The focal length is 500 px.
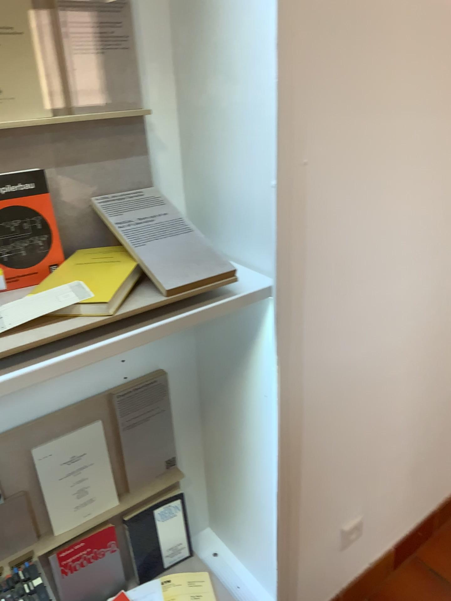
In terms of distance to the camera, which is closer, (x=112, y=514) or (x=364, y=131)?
(x=364, y=131)

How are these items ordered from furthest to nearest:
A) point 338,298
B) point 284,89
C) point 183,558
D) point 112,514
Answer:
point 183,558 → point 112,514 → point 338,298 → point 284,89

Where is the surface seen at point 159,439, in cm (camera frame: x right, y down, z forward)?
(-18, 40, 137)

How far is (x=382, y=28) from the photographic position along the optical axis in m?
0.91

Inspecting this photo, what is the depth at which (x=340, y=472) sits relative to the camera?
1270 millimetres

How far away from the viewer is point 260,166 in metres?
0.94

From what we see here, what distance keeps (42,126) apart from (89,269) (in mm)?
280

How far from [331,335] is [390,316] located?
0.56 feet

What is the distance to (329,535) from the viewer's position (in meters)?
1.29

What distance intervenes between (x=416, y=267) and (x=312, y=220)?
362mm

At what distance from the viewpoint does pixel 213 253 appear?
0.93m

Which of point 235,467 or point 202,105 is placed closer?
point 202,105

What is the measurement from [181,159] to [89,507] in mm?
893

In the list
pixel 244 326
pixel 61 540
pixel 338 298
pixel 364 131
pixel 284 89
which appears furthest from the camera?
pixel 61 540

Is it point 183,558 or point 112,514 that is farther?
point 183,558

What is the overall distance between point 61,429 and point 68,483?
15 centimetres

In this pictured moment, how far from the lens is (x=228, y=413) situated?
1.32 meters

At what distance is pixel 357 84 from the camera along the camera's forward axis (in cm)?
91

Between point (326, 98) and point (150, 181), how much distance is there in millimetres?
446

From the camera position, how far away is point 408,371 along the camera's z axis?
4.36ft

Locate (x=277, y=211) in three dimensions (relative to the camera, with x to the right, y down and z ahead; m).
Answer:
(0.09, -0.15, 0.88)

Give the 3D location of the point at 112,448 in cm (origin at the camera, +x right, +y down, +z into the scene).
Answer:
(-29, 40, 128)

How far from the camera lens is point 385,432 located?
135 centimetres
